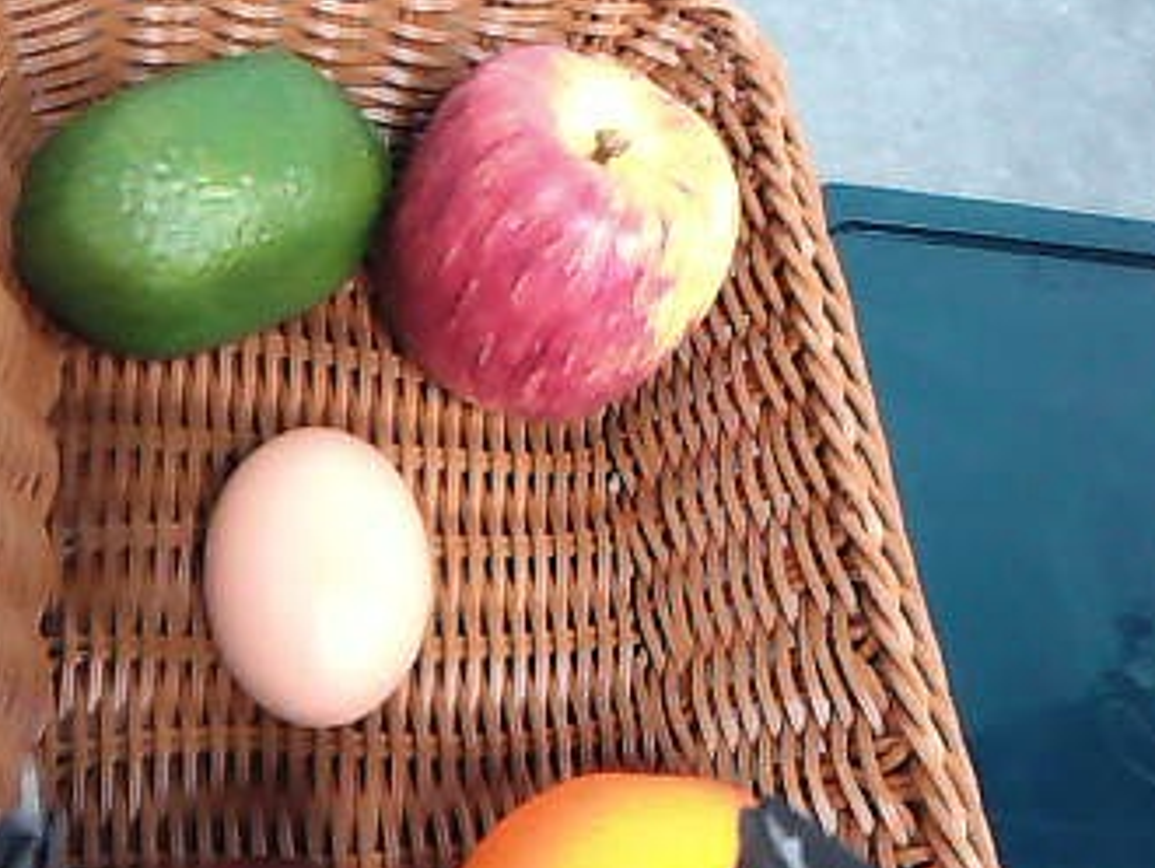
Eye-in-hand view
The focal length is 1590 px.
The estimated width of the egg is 0.043 m.
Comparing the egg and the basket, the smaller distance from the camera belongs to the egg.
